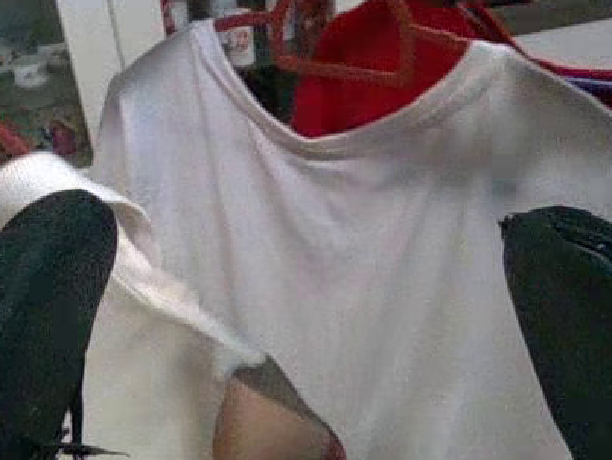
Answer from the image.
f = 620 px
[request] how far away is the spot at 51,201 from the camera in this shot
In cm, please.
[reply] 9.2 centimetres
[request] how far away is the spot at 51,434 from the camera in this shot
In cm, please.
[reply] 7.9 centimetres
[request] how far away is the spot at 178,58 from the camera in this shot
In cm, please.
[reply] 37.1 centimetres
